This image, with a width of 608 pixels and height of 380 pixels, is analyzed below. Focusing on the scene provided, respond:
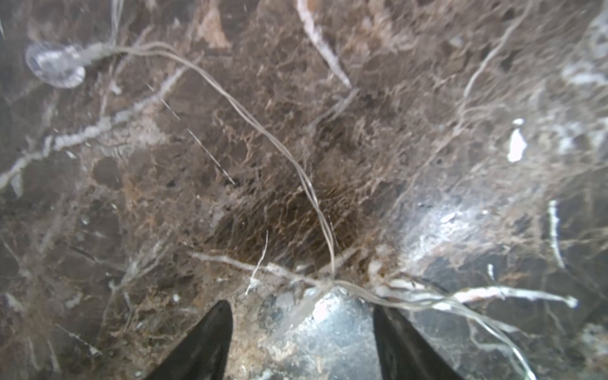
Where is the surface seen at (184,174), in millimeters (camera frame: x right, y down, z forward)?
(-57, -7, 103)

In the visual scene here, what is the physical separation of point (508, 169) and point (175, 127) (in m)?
0.143

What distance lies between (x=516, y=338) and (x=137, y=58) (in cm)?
20.6

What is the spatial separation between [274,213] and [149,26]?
0.309 feet

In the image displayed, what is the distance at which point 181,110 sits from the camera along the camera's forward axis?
0.097 metres

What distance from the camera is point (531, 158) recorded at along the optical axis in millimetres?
82

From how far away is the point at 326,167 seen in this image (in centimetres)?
9.3

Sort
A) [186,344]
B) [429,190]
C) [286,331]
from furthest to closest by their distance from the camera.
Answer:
[286,331], [429,190], [186,344]

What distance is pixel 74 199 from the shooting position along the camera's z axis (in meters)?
0.114

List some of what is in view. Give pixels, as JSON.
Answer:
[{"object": "string light", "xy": [263, 132]}]

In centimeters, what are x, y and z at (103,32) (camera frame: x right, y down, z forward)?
(-9.0, -6.6, 9.6)

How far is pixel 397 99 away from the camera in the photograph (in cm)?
8.5

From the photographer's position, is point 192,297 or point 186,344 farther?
point 192,297

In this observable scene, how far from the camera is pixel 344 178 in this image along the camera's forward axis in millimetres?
93

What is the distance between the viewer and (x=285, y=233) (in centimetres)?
10.1

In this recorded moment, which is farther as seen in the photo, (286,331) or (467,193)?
(286,331)

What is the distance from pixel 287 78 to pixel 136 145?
79 millimetres

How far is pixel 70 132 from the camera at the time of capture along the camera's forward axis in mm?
107
